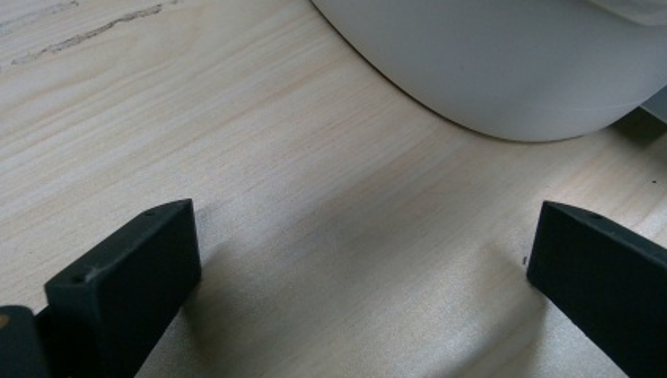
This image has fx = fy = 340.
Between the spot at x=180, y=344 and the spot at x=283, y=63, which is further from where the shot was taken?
spot at x=283, y=63
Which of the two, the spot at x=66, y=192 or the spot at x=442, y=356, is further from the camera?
spot at x=66, y=192
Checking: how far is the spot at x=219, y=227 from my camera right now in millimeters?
108
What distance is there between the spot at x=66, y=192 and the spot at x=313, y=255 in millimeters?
86
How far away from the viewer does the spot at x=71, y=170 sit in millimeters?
117
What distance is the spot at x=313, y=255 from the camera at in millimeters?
103
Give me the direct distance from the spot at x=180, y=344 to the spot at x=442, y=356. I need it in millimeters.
71
